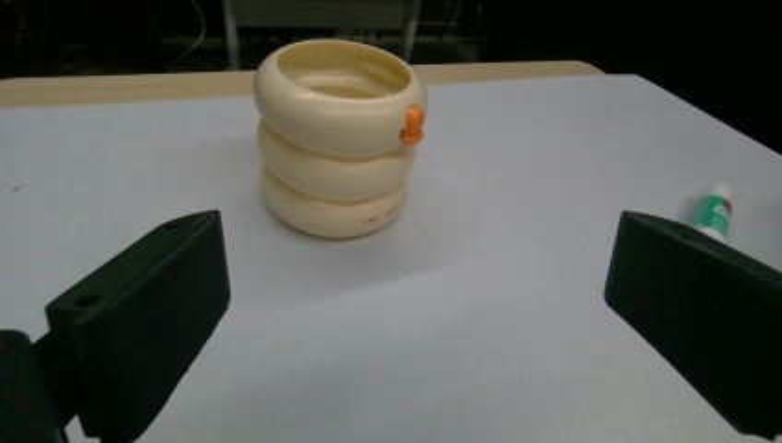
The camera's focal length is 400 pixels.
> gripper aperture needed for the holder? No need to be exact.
10 cm
